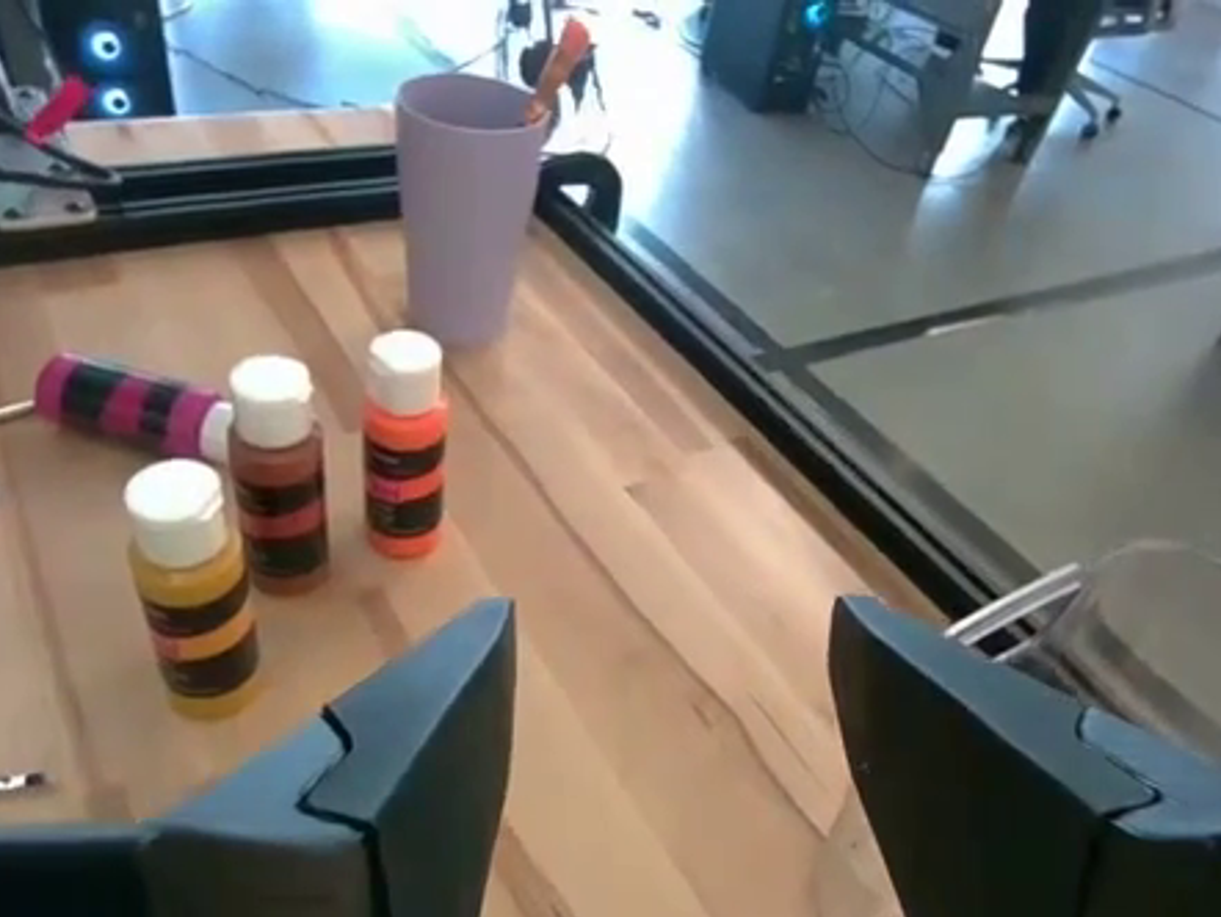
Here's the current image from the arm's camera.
If only a small saucer is free to put one down on, which would fit on it less easily, the purple cup or the white cap at pixel (175,498)?
The purple cup

If the image were rotated 180 degrees in its own plane, which side of the white cap at pixel (175,498) would the purple cup be on, right or left?
Left

If a sonar at the camera pinged, whose echo would come back last, the purple cup or the white cap at pixel (175,498)?
The purple cup

Suppose the white cap at pixel (175,498) and the purple cup traded spots. Would the white cap at pixel (175,498) then be nearer the camera than the purple cup?
No

Loading items starting from the right side of the image, is the purple cup loaded after or before the thin paintbrush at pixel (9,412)?
Before

When carrying the white cap at pixel (175,498) past obstacles, does the arm need less clearance than with the purple cup?
Yes

